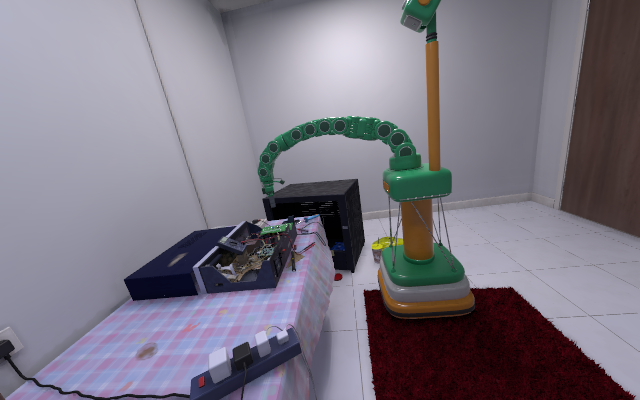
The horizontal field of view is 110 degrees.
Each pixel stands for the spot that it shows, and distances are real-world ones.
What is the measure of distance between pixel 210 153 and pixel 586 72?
3246mm

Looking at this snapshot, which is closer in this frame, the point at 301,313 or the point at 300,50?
the point at 301,313

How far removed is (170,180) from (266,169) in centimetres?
61.3

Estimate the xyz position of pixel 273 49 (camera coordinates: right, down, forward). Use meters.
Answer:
(-0.499, -1.616, 2.418)

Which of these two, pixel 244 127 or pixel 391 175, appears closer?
pixel 391 175

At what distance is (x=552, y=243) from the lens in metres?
1.816

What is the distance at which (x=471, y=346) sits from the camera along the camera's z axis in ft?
3.677

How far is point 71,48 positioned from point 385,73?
2.379m

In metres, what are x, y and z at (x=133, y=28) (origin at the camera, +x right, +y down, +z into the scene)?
(-1.046, -0.962, 1.264)

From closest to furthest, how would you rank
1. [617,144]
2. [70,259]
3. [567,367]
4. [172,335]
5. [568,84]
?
[172,335] → [70,259] → [567,367] → [617,144] → [568,84]

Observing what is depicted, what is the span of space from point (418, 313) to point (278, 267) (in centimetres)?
83.1

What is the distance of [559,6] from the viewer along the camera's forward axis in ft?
6.772

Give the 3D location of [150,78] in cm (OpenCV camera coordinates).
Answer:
(-100.6, -72.1, 133.7)

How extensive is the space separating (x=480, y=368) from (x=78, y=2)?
242.3 centimetres

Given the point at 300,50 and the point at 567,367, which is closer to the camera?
the point at 567,367

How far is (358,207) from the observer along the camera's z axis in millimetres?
2084

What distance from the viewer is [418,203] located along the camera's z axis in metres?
1.229

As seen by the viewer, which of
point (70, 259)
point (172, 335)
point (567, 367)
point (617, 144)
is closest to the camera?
point (172, 335)

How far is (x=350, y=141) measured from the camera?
2.630m

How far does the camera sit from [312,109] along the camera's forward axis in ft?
8.404

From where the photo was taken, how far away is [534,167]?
2555 millimetres

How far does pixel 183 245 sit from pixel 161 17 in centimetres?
151.5

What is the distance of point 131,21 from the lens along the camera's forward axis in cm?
125.7
